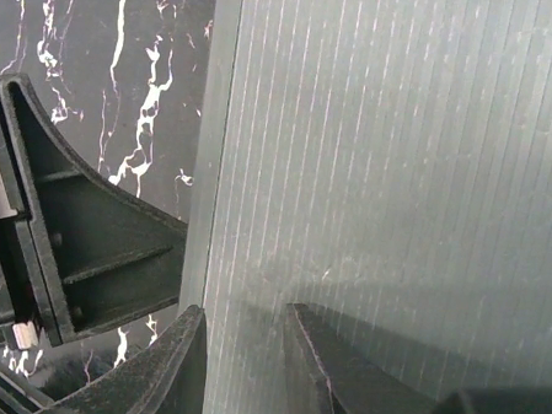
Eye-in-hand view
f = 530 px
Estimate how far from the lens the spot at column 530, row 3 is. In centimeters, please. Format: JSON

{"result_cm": 11.4}

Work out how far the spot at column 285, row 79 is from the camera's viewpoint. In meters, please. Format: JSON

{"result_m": 0.152}

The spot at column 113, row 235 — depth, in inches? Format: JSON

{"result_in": 8.1}

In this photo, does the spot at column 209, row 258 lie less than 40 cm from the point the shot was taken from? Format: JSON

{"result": true}

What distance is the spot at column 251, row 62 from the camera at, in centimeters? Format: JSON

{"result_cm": 15.9}

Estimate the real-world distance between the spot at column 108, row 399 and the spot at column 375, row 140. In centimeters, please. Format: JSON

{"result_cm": 8.9}

